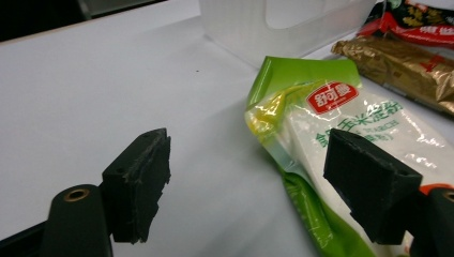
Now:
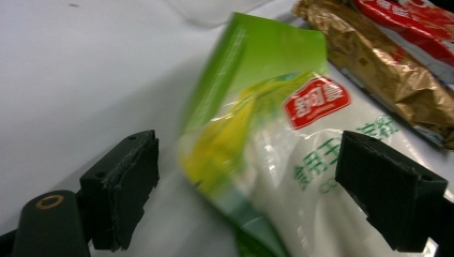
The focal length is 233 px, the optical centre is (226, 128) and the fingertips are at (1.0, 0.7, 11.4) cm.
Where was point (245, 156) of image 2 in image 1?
[284, 126]
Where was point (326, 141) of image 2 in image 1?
[342, 120]
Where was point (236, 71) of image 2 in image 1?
[269, 82]
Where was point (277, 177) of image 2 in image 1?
[304, 141]
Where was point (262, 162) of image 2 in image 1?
[294, 131]
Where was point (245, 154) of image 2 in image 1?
[284, 125]
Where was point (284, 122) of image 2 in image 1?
[308, 109]
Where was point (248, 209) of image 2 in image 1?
[289, 159]
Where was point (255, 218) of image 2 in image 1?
[293, 164]
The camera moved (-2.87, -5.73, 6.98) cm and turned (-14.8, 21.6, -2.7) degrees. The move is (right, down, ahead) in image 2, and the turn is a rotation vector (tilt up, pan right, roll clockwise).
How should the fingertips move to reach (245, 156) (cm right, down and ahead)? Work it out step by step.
In image 1: (284, 126)
Lens distortion: small
Corrected for the turn = (284, 126) rotated by (14.8, -21.6, 2.7) degrees = (196, 65)
Disparity in y = 65 - 156 = -91 px
Pixels from centre = 65 - 128 = -63 px
Depth = (focal length * move down - pixels from centre * move ahead) / disparity = (233 * (-5.73) - (-63) * 6.98) / (-91) = (-1335.09 - (-439.74)) / (-91) = -895.35 / (-91) = 9.8 cm
Right of the camera = (x - centre x) * depth / focal length = (245 - 226) * 9.8 / 233 = 0.8 cm
Down from the camera = (y - centre y) * depth / focal length = (156 - 128) * 9.8 / 233 = 1.2 cm
From the fingertips = (right, down, depth) - fingertips = (0.8, 1.2, 9.8) - (1.0, 0.7, 11.4) = (-0.2, 0.5, -1.6) cm
Would the fingertips close on that exact spot? yes
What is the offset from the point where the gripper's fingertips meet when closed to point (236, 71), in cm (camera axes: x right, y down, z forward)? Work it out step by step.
In image 1: (269, 82)
Lens distortion: small
Corrected for the turn = (269, 82) rotated by (14.8, -21.6, 2.7) degrees = (183, 14)
Disparity in y = 14 - 71 = -57 px
Pixels from centre = 14 - 128 = -114 px
Depth = (focal length * move down - pixels from centre * move ahead) / disparity = (233 * (-5.73) - (-114) * 6.98) / (-57) = (-1335.09 - (-795.72)) / (-57) = -539.37 / (-57) = 9.5 cm
Right of the camera = (x - centre x) * depth / focal length = (236 - 226) * 9.5 / 233 = 0.4 cm
Down from the camera = (y - centre y) * depth / focal length = (71 - 128) * 9.5 / 233 = -2.3 cm
From the fingertips = (right, down, depth) - fingertips = (0.4, -2.3, 9.5) - (1.0, 0.7, 11.4) = (-0.6, -3.0, -1.9) cm
Would the fingertips close on that exact spot? no
